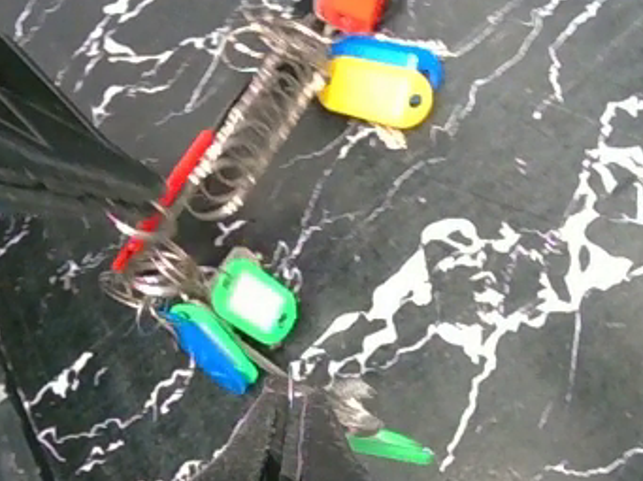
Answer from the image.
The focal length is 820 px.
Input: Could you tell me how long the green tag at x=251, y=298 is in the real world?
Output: About 0.034 metres.
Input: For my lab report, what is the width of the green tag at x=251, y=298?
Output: About 0.023 metres.
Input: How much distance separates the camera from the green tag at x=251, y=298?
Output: About 0.300 metres.
